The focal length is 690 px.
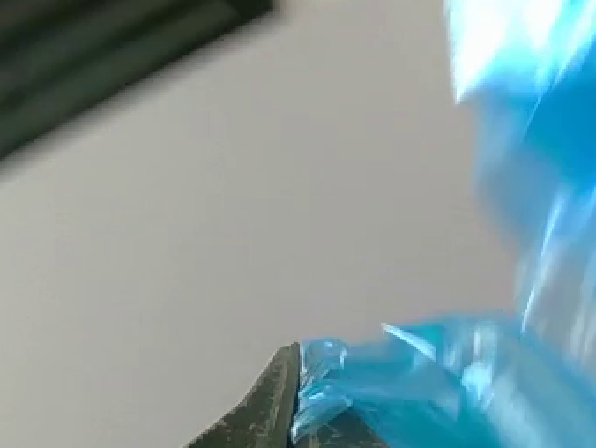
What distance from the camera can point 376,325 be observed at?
63.9 centimetres

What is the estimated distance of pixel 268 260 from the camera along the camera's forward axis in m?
0.68

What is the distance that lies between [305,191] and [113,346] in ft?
0.79

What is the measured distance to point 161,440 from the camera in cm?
60.7

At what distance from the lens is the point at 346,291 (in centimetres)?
65.9

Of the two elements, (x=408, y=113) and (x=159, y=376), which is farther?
(x=408, y=113)

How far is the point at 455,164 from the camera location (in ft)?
2.35

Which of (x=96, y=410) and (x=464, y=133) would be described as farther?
(x=464, y=133)

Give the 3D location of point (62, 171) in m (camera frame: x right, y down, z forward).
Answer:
(-0.245, -0.053, 0.739)

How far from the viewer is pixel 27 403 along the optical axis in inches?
24.55

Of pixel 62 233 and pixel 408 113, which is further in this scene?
pixel 408 113

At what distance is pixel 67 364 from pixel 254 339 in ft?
0.57

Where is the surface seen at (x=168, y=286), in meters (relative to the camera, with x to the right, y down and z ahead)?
(-0.124, 0.061, 0.670)

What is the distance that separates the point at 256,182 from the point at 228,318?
14.9cm

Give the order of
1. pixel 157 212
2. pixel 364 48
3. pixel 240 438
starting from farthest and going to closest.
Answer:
pixel 364 48, pixel 157 212, pixel 240 438

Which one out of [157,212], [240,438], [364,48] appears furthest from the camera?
[364,48]

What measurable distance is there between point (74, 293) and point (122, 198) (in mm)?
110

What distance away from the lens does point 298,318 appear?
649 millimetres

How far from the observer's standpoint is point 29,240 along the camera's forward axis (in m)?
0.70

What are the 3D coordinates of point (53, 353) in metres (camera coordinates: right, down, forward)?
(-0.226, 0.121, 0.644)

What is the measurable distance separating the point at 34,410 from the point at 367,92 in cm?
46.5

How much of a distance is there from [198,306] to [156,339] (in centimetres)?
5.0

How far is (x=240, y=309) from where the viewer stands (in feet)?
2.15
